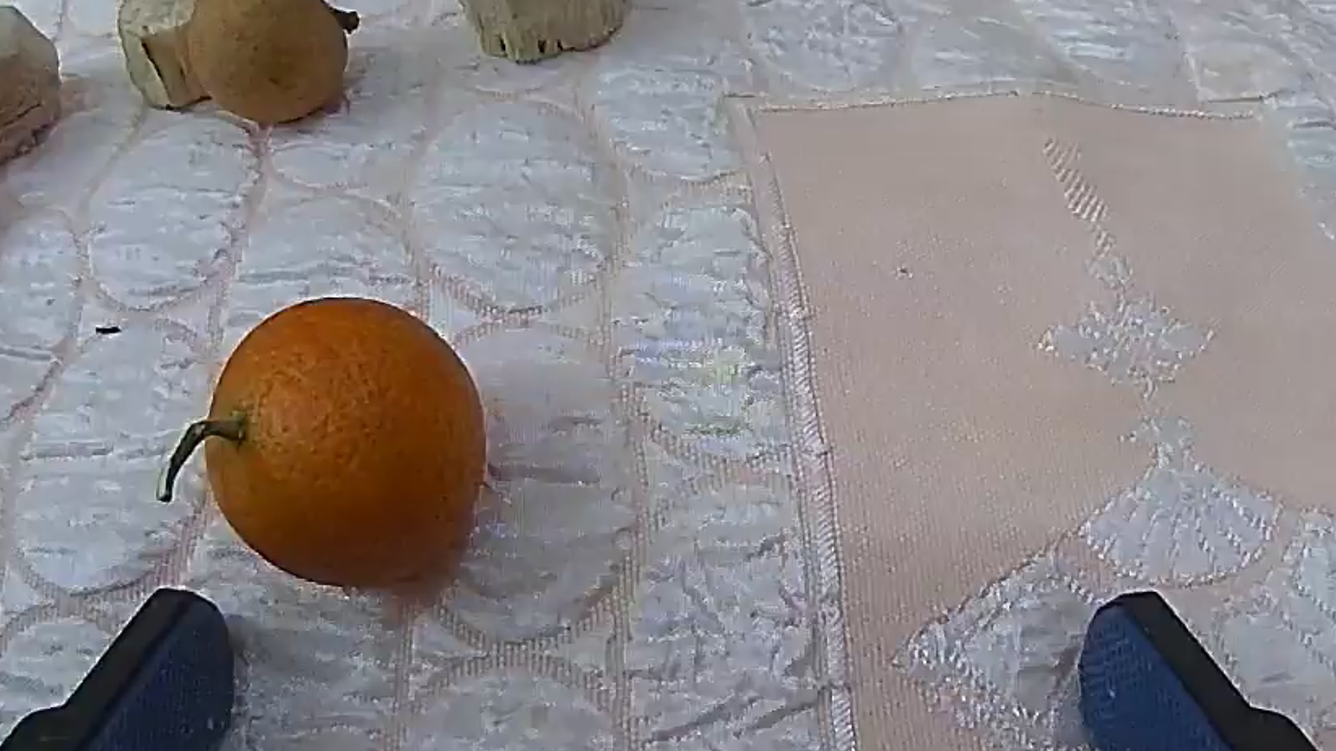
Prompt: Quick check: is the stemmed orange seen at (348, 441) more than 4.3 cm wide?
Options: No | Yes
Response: No

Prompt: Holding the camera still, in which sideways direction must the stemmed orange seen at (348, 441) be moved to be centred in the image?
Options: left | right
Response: right

